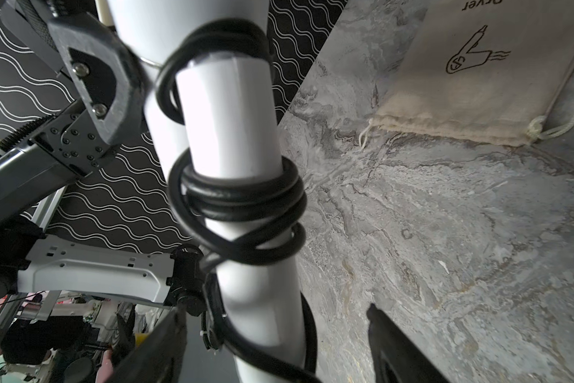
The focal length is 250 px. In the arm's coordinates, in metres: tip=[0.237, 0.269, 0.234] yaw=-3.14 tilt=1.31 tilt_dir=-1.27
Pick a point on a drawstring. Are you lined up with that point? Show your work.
Drawstring: at (535, 133)
Spot straight below the gripper: (477, 376)
Offset right in the picture ≈ 0.129 m
Offset up in the picture ≈ 0.162 m
Picture right, in the arm's axes = (cos(yaw), sin(yaw)) = (cos(-3.14), sin(-3.14)) = (-1.000, -0.002)
Picture up, in the arm's axes = (-sin(yaw), cos(yaw)) = (0.002, -1.000)
Move = offset right * picture right + offset up * picture up = 0.129 * (-1.000, -0.002) + 0.162 * (0.002, -1.000) = (-0.129, -0.162) m
Goal = tip + move = (0.237, 0.269) + (-0.129, -0.162) = (0.108, 0.107) m
Length of the move = sqrt((-0.129)^2 + (-0.162)^2) = 0.207 m
Lined up (within 0.02 m)? 0.207 >= 0.02, so no
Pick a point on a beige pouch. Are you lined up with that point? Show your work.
Beige pouch: at (498, 46)
Spot straight below the gripper: (477, 376)
Offset right in the picture ≈ 0.160 m
Offset up in the picture ≈ 0.287 m
Picture right, in the arm's axes = (cos(yaw), sin(yaw)) = (cos(-3.14), sin(-3.14)) = (-1.000, -0.002)
Picture up, in the arm's axes = (-sin(yaw), cos(yaw)) = (0.002, -1.000)
Move = offset right * picture right + offset up * picture up = 0.160 * (-1.000, -0.002) + 0.287 * (0.002, -1.000) = (-0.159, -0.287) m
Goal = tip + move = (0.237, 0.269) + (-0.159, -0.287) = (0.078, -0.018) m
Length of the move = sqrt((-0.159)^2 + (-0.287)^2) = 0.328 m
Lined up (within 0.02 m)? 0.328 >= 0.02, so no
